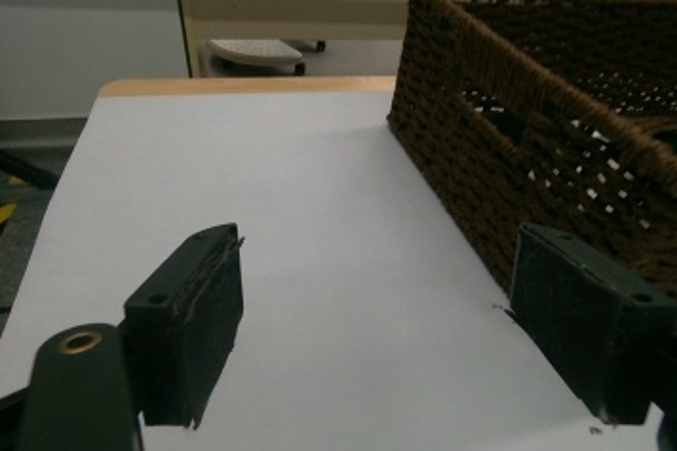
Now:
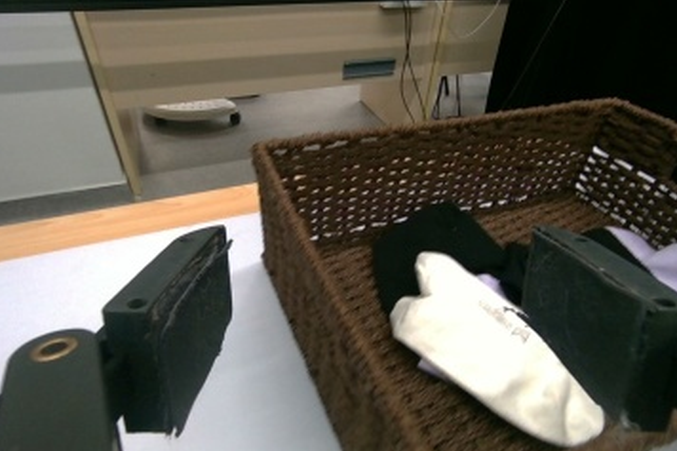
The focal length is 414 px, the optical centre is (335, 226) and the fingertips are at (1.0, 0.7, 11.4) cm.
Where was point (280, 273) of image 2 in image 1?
[414, 123]
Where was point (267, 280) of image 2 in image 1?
[391, 136]
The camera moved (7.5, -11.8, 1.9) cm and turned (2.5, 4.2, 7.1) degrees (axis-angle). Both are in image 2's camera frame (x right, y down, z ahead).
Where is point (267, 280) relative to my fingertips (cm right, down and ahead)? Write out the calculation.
Match in image 1: (391, 136)
Lens distortion: small
Without the rotation = (391, 136) rotated by (-2.5, -4.2, -7.1) degrees = (350, 151)
Parallax in y = 151 − 280 = -129 px
Pixels from centre = 151 − 226 = -75 px
Depth = (focal length × move down − pixels from centre × move ahead) ÷ parallax = (414 × (-11.8) − (-75) × 1.9) ÷ (-129) = (-4885.2 − (-142.5)) ÷ (-129) = -4742.7 ÷ (-129) = 36.8 cm
Right of the camera = (x − centre x) × depth ÷ focal length = (267 − 335) × 36.8 ÷ 414 = -6.0 cm
Down from the camera = (y − centre y) × depth ÷ focal length = (280 − 226) × 36.8 ÷ 414 = 4.8 cm
Offset = (right, down, depth) − fingertips = (-6.0, 4.8, 36.8) − (1.0, 0.7, 11.4) = (-7.0, 4.1, 25.4) cm
Between the fingers? no
